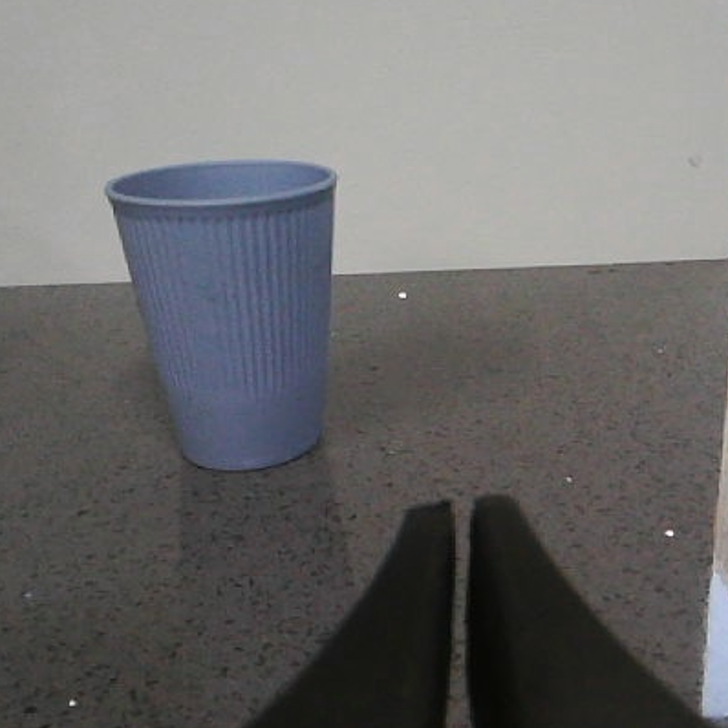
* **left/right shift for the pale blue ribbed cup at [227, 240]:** 7.7 cm left
